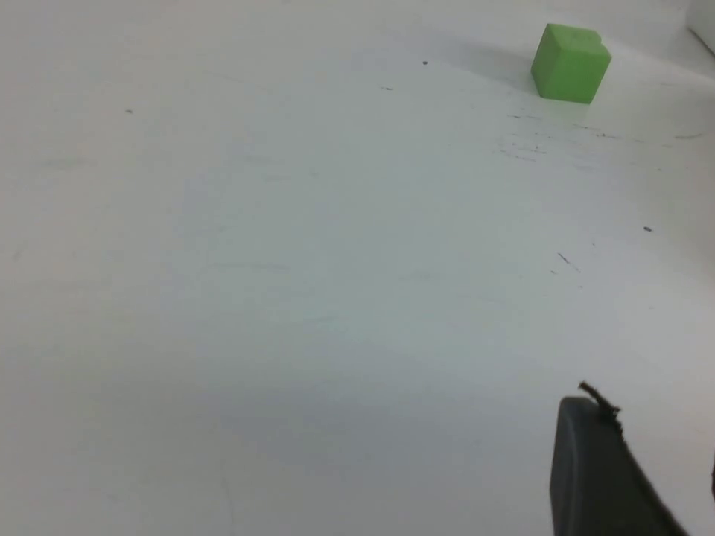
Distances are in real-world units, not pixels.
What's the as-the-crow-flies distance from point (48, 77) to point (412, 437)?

Point (412, 437) lies at a distance from point (48, 77) of about 241 mm.

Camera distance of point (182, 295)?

The estimated depth of point (182, 295) from the camera is 243 mm.

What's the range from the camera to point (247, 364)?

Measured from the camera, point (247, 364) is 226 mm away.

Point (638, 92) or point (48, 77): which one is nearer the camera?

Of the two, point (638, 92) and point (48, 77), the one nearest the camera is point (48, 77).

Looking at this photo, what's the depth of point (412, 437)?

The range from the camera to point (412, 437) is 216 mm.

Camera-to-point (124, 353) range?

The distance between the lens and point (124, 353) is 221 mm.

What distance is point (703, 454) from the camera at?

Point (703, 454) has a depth from the camera of 230 mm.

